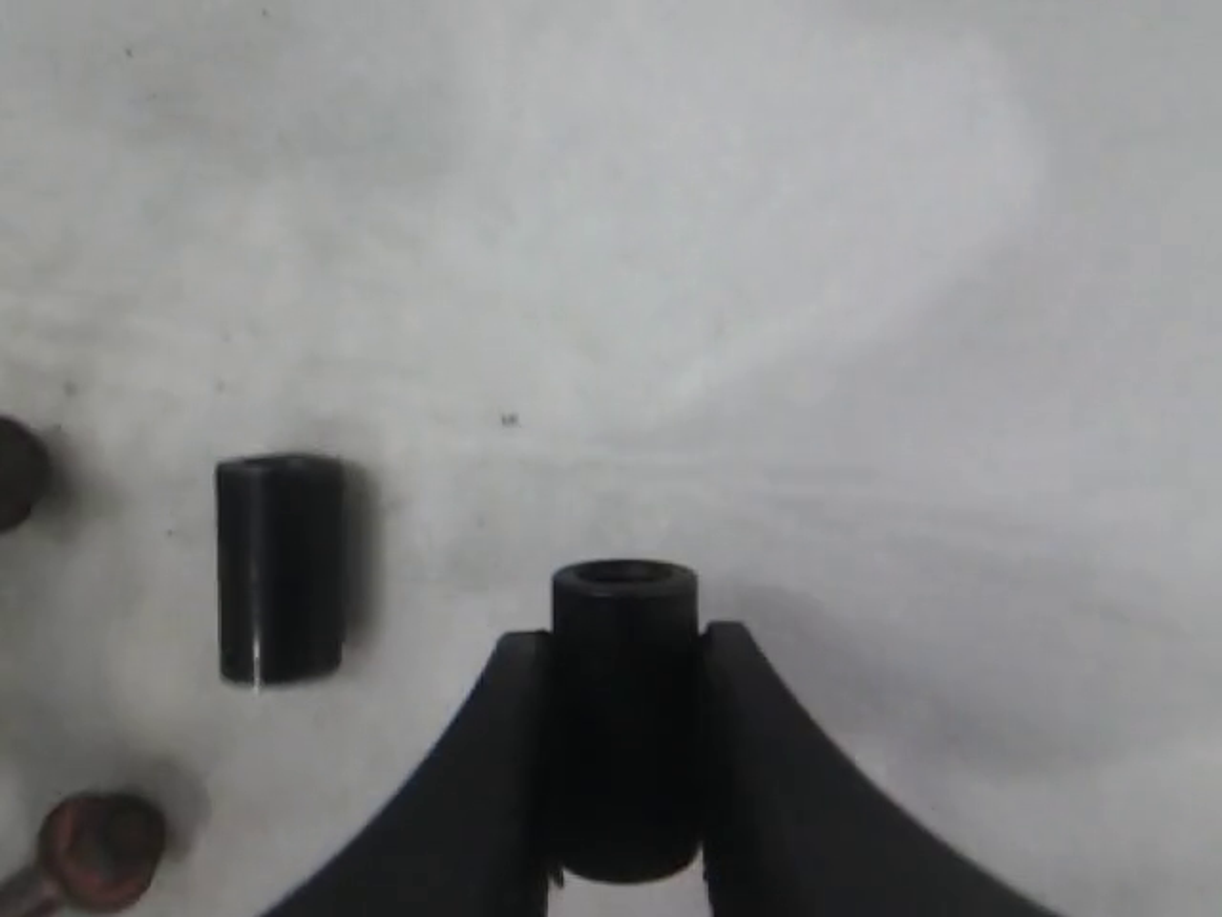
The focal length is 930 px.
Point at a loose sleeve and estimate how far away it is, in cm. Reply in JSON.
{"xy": [281, 568], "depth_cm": 16.6}
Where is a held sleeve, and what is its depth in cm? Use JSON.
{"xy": [627, 608], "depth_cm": 10.5}
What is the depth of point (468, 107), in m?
0.174
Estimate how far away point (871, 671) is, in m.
0.174
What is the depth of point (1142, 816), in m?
0.171
